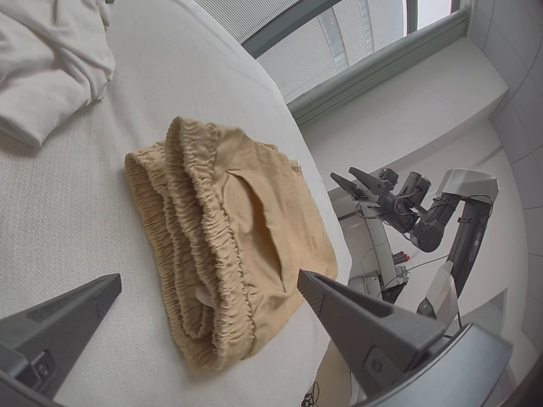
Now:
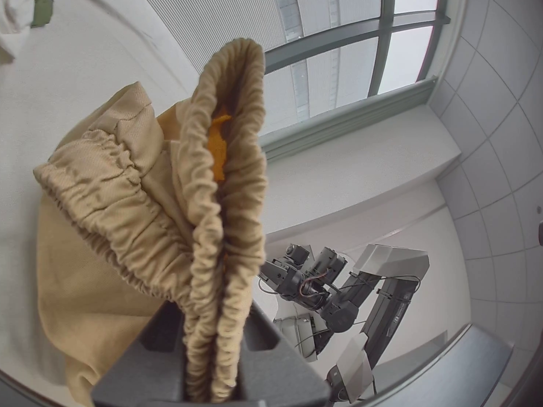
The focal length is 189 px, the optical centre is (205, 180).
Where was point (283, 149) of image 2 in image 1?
[332, 101]
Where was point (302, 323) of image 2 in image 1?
[370, 282]
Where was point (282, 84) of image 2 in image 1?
[313, 35]
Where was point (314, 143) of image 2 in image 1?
[361, 92]
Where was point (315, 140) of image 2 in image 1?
[361, 88]
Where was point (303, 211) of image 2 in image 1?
[361, 164]
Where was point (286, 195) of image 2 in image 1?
[341, 150]
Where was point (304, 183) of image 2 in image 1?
[358, 135]
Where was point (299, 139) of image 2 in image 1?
[344, 89]
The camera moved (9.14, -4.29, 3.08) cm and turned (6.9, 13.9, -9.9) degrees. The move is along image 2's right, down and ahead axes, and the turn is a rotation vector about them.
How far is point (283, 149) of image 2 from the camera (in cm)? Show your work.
Match in image 1: (332, 101)
Lens distortion: too large to triangulate
Estimated depth ≈ 189.2 cm
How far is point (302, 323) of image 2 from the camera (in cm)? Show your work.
Match in image 1: (370, 282)
Lens distortion: too large to triangulate
Estimated depth ≈ 166.6 cm
